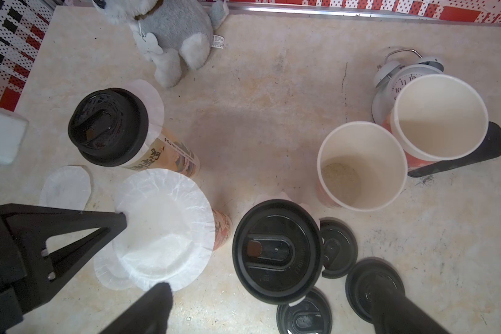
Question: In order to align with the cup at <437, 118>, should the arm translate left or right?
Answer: right

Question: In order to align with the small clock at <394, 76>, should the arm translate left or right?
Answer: right

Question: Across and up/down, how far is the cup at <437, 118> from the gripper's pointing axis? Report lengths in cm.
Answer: right 19.4, up 4.2

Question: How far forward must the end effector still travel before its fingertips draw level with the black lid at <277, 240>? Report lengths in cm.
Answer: 8.5

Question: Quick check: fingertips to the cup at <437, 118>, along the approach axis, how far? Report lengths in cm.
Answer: 18.4

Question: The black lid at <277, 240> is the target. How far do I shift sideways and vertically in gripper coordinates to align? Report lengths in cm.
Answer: right 0.7, down 4.2

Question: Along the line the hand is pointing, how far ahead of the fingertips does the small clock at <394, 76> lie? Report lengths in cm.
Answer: 32.6

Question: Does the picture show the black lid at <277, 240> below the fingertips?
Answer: Nope

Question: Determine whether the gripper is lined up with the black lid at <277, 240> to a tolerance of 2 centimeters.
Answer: Nope

